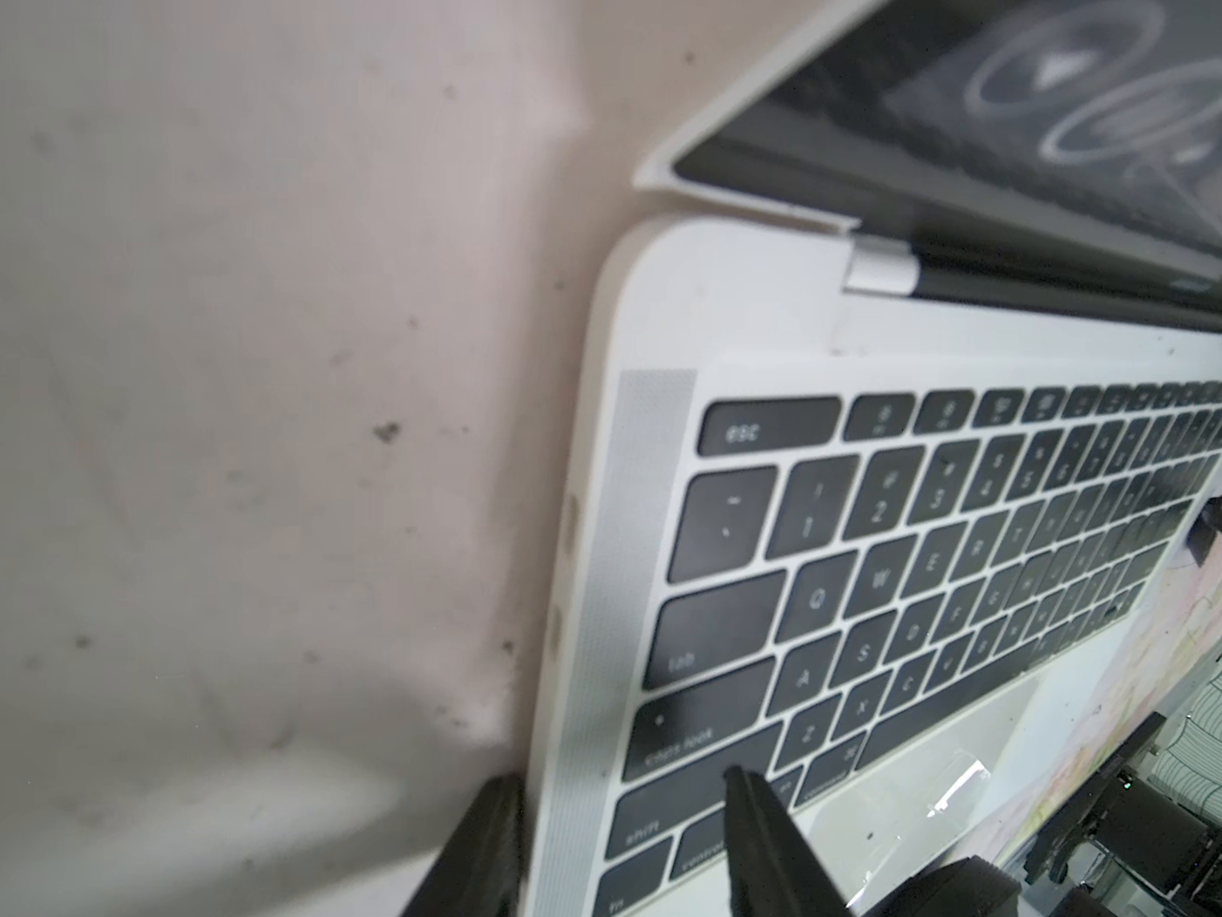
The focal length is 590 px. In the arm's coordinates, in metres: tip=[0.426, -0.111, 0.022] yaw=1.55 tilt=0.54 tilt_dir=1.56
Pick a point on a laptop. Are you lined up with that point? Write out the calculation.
Laptop: at (926, 379)
Spot straight below the gripper: (623, 808)
Gap right in the picture ≈ 0.053 m
Gap up in the picture ≈ 0.059 m
Picture right, in the arm's axes = (cos(yaw), sin(yaw)) = (cos(1.55), sin(1.55)) = (0.021, 1.000)
Picture up, in the arm's axes = (-sin(yaw), cos(yaw)) = (-1.000, 0.021)
Move = gap right · picture right + gap up · picture up = 0.053 · (0.021, 1.000) + 0.059 · (-1.000, 0.021) = (-0.058, 0.054) m
Goal = tip + move = (0.426, -0.111) + (-0.058, 0.054) = (0.368, -0.057) m
Length of the move = √((-0.058)² + 0.054²) = 0.079 m
Lined up (within 0.02 m)? 0.079 ≥ 0.02, so no
